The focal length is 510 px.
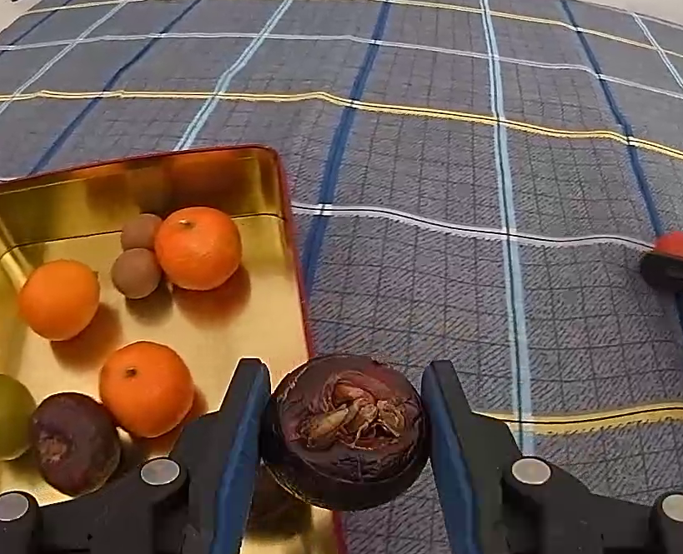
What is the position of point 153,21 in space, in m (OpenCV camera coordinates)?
(-0.197, -0.263, 0.460)

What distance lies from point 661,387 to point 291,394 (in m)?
0.194

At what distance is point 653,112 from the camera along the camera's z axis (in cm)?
36.2

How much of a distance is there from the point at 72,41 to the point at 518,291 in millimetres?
487

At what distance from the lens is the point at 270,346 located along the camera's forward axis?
228 mm

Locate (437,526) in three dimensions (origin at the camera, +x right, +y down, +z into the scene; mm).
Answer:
(36, 95, 177)

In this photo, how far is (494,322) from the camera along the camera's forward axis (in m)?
0.236

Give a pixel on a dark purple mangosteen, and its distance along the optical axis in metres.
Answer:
(346, 439), 0.102 metres

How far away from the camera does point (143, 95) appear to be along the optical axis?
0.361 meters

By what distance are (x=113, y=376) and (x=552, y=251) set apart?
224 mm

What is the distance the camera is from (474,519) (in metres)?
0.072

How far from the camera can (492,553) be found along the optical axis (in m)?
0.066

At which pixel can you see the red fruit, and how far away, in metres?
(679, 246), 0.233 metres

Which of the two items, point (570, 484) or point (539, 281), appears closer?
point (570, 484)

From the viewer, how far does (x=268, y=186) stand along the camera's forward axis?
0.827 feet

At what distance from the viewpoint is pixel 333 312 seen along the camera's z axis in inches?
9.44

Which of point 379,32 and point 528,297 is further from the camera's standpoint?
point 379,32

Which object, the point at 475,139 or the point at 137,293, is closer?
the point at 137,293

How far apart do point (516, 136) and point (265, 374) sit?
27.9 centimetres
